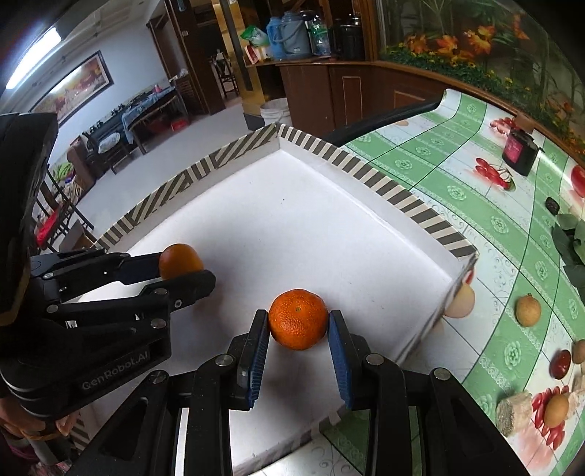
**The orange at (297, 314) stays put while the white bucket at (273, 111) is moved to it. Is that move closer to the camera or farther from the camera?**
closer

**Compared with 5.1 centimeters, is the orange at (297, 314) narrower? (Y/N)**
Y.

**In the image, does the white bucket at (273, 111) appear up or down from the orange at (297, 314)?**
up

